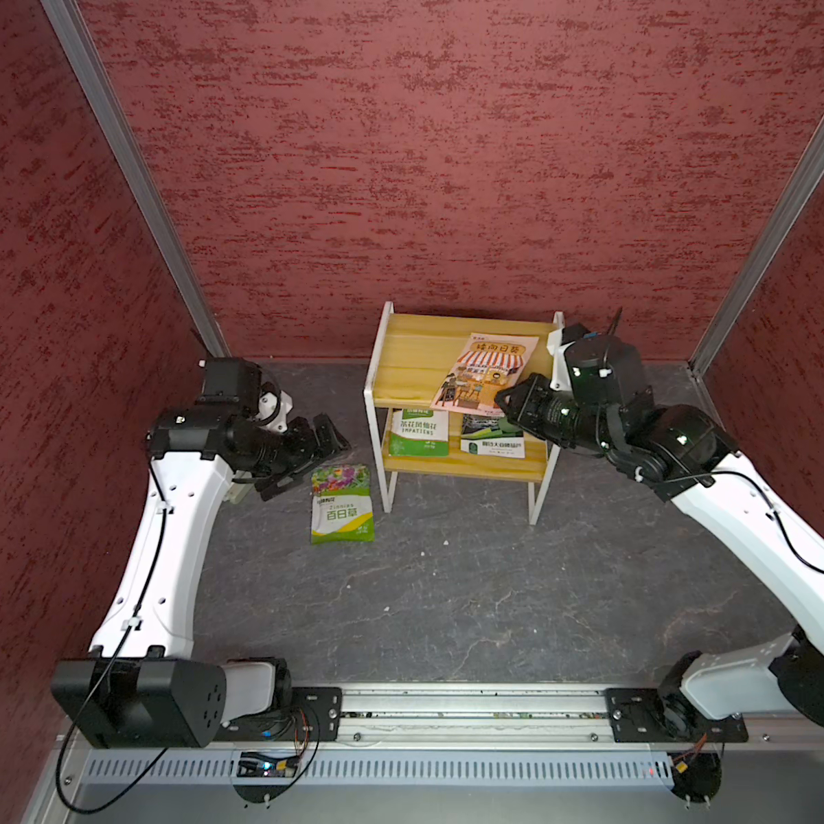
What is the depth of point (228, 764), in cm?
71.7
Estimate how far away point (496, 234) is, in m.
1.00
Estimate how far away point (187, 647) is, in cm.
42.3
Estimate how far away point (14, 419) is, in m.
0.65
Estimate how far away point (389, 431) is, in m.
0.89
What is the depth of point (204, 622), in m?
0.84
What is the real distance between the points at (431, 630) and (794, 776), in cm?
56.2
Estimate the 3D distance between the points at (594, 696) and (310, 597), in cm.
49.6
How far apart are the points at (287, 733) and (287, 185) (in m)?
0.92
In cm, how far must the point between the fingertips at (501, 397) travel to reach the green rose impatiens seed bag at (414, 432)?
25.1
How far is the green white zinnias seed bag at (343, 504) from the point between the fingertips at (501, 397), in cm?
44.6
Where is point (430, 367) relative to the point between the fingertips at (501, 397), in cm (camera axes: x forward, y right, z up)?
7.9, -10.0, 4.8
